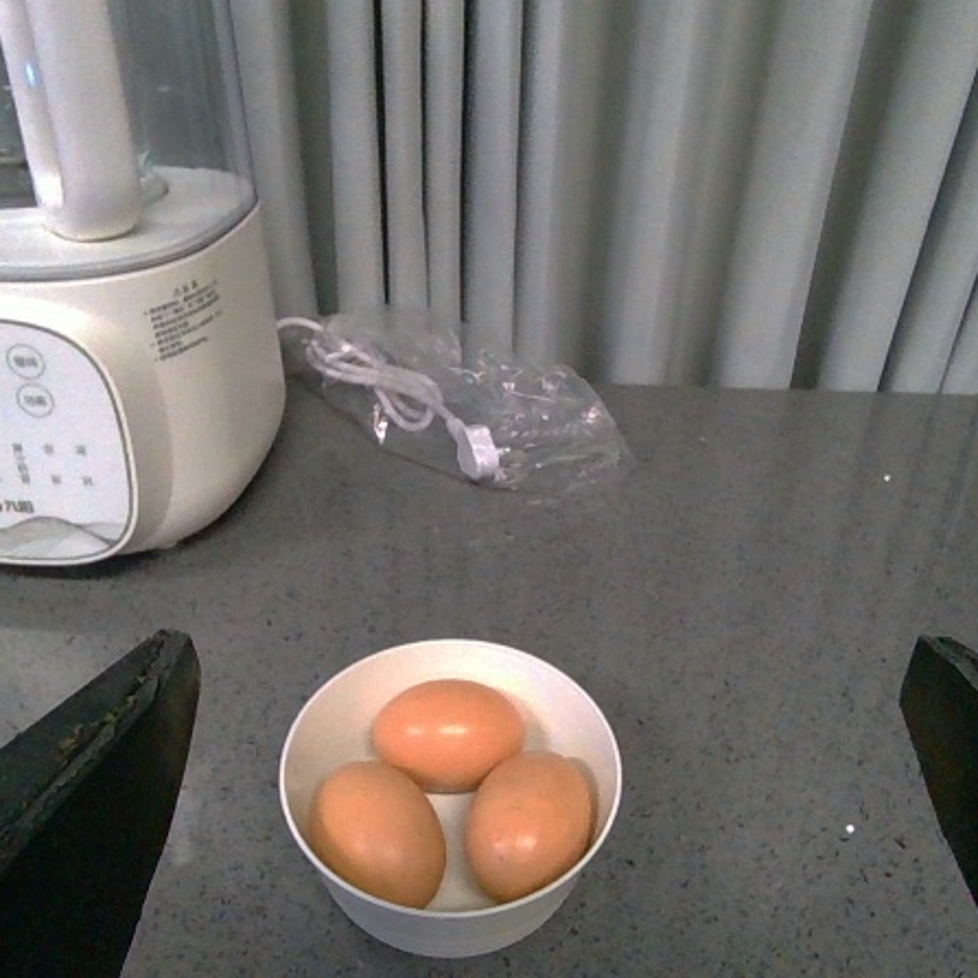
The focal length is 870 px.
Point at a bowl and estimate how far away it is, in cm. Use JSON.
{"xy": [329, 736], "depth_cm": 32.5}
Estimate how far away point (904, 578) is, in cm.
46.9
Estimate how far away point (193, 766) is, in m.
0.35
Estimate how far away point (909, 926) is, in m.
0.30
